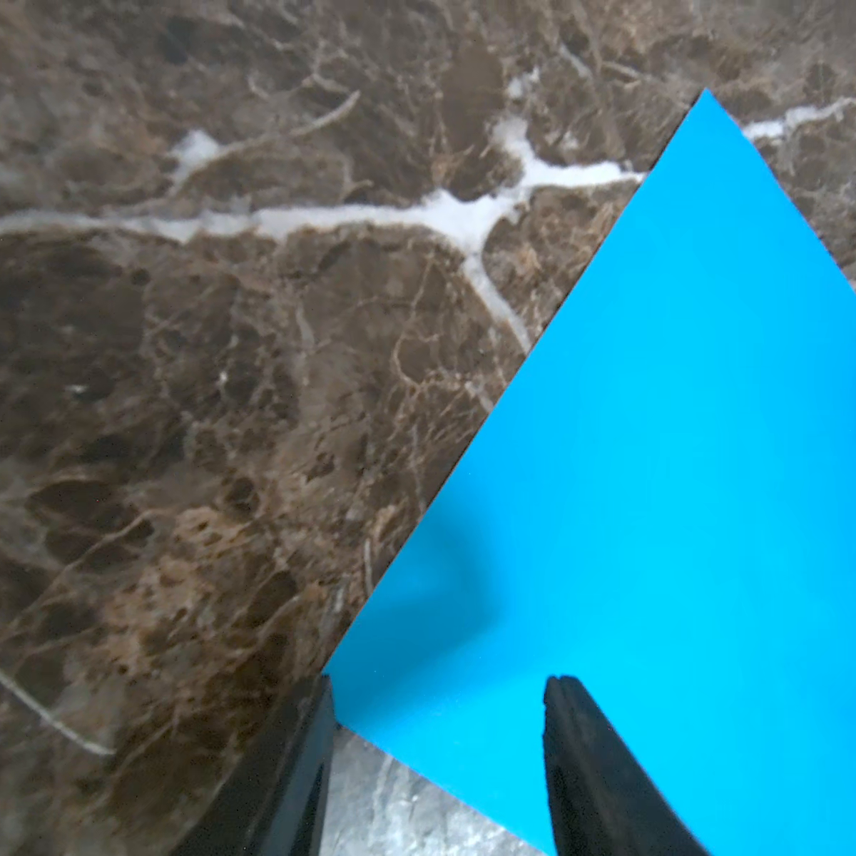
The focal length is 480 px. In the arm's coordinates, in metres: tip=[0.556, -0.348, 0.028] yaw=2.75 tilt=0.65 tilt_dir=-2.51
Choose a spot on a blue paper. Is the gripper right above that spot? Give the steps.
Blue paper: at (677, 536)
Going straight down, the gripper lands at: (416, 675)
Error right in the picture: about 0.077 m
Error up in the picture: about 0.024 m
Picture right, in the arm's axes = (cos(yaw), sin(yaw)) = (cos(2.75), sin(2.75)) = (-0.924, 0.382)
Picture up, in the arm's axes = (-sin(yaw), cos(yaw)) = (-0.382, -0.924)
Move = error right * picture right + error up * picture up = 0.077 * (-0.924, 0.382) + 0.024 * (-0.382, -0.924) = (-0.080, 0.007) m
Target = tip + move = (0.556, -0.348) + (-0.080, 0.007) = (0.476, -0.341) m
Distance to move = sqrt((-0.080)^2 + 0.007^2) = 0.080 m
Lined up (within 0.02 m)? 0.080 >= 0.02, so no
